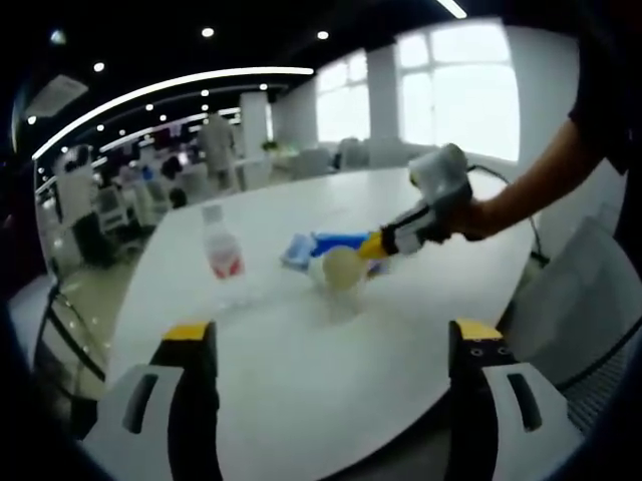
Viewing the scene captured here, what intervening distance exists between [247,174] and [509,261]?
329.2 centimetres

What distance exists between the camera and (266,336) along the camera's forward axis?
0.27 metres

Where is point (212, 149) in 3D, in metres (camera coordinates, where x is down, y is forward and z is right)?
(-1.093, 2.266, -1.491)

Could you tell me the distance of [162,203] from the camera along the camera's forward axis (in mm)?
1954

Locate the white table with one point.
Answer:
[301, 401]

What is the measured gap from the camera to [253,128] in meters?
5.00

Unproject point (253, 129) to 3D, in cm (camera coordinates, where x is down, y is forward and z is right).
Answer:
(-286.1, 500.5, -205.4)

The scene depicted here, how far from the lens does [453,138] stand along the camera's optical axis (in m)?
2.13

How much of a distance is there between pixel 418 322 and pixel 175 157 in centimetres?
269.5

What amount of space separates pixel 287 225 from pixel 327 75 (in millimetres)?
4599

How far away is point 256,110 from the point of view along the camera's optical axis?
4887 mm

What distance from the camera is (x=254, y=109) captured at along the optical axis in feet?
15.91

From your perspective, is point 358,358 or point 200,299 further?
point 200,299

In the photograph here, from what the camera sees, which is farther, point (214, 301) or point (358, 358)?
point (214, 301)

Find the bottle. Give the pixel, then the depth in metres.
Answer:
(223, 256), 0.284 metres

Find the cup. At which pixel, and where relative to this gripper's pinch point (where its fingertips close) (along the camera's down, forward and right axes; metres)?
[341, 269], offset (-0.004, 0.171, 0.020)

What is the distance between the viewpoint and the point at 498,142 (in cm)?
164.2

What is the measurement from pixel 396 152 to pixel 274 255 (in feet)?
5.59

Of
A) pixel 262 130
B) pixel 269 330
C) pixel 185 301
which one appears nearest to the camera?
pixel 269 330

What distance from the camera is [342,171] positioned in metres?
2.50
